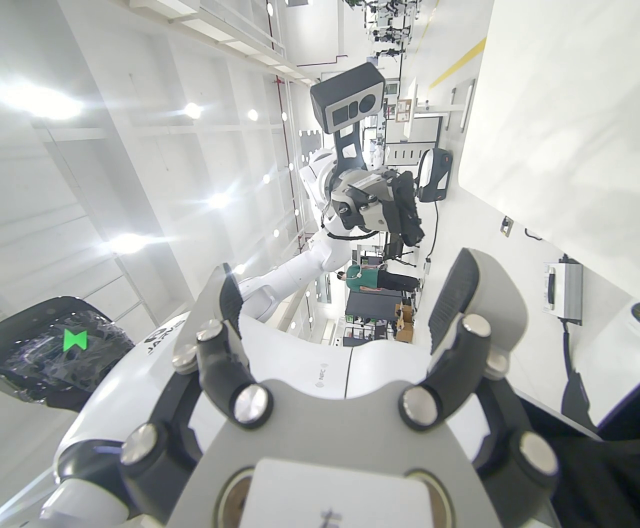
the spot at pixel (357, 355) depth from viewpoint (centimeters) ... 37
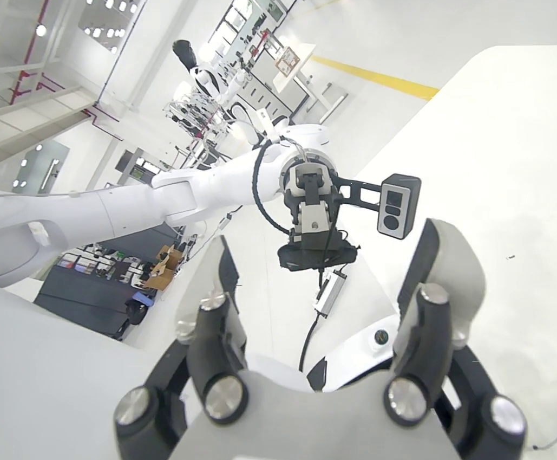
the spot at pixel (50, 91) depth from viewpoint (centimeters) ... 625
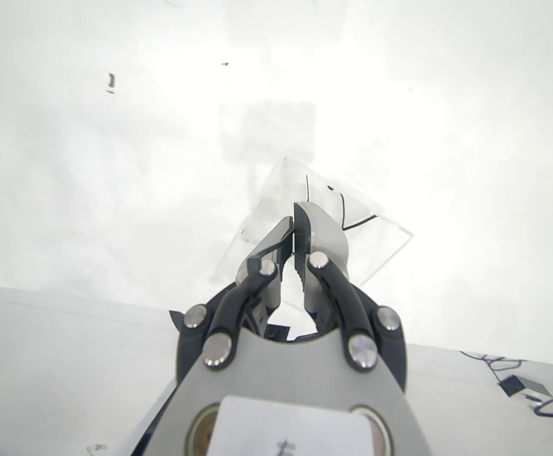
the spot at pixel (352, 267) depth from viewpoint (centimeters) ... 19
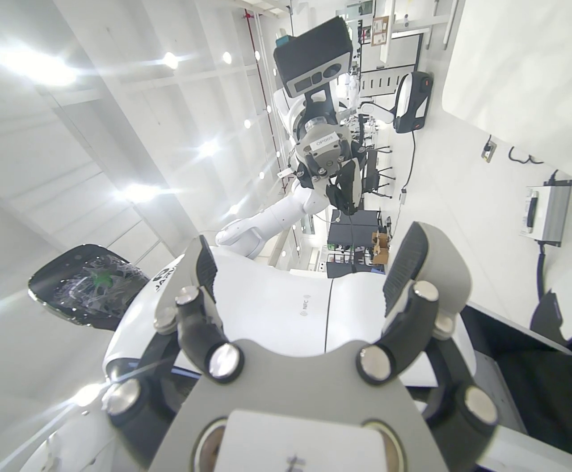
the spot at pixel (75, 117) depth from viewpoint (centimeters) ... 294
